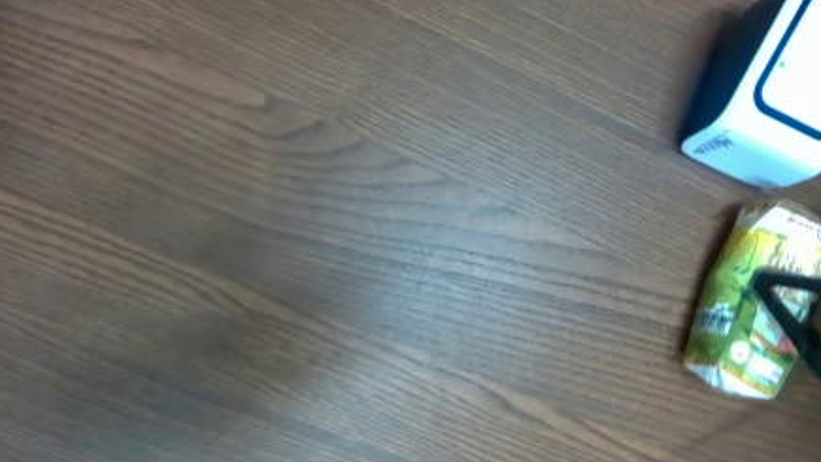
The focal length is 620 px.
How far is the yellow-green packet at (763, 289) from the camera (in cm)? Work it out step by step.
True span ≈ 14.1 cm
Endpoints: (722, 389), (798, 206)
Span in pixels = √((798 - 722)² + (389 - 206)²) = 198 px
Distance = focal length × true span / span in pixels = 620 × 14.1 / 198 = 44.2 cm
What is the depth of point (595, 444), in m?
0.45
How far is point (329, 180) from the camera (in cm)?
41.1
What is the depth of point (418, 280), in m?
0.42
